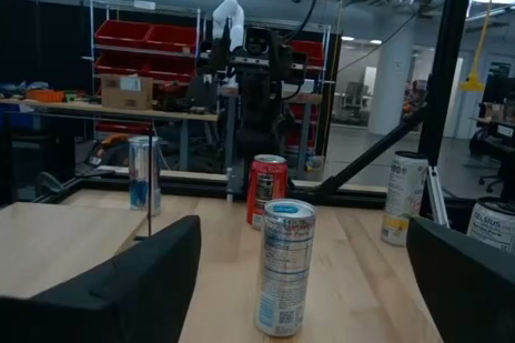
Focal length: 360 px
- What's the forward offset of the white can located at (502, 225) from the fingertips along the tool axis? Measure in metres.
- Around 0.217 metres to go.
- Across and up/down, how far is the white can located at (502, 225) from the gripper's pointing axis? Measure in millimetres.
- Go 207 millimetres right and 112 millimetres down.
